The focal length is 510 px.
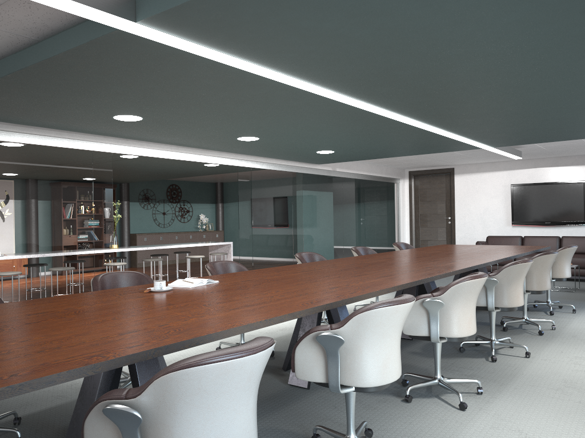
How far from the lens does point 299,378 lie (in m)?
2.19

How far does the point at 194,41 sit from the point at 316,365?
1733 mm

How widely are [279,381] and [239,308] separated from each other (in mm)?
1390

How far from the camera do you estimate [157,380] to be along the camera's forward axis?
4.16 feet

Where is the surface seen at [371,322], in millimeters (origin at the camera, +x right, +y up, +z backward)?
(317, -419, -2047)

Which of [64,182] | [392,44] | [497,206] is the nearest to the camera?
[392,44]

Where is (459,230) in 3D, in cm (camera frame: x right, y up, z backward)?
(352, -24, -1072)

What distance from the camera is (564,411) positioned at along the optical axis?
283 centimetres

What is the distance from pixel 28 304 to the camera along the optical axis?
2471 millimetres

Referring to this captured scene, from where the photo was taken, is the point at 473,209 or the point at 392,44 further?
the point at 473,209

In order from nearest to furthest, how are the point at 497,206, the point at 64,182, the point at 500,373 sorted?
the point at 500,373 < the point at 64,182 < the point at 497,206

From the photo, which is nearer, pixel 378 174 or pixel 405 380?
pixel 405 380

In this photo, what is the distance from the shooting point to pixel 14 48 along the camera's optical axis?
3152mm

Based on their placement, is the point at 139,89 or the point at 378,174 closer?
the point at 139,89

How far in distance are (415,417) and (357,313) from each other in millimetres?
1092

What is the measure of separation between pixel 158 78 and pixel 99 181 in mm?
2589

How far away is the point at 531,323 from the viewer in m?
4.75

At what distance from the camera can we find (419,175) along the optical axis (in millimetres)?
11323

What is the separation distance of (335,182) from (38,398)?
267 inches

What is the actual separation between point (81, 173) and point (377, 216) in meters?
6.61

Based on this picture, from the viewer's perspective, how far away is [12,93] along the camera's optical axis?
11.8 feet

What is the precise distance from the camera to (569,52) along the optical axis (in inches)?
115

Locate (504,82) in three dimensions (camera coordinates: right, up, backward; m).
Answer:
(1.48, 0.96, -3.54)
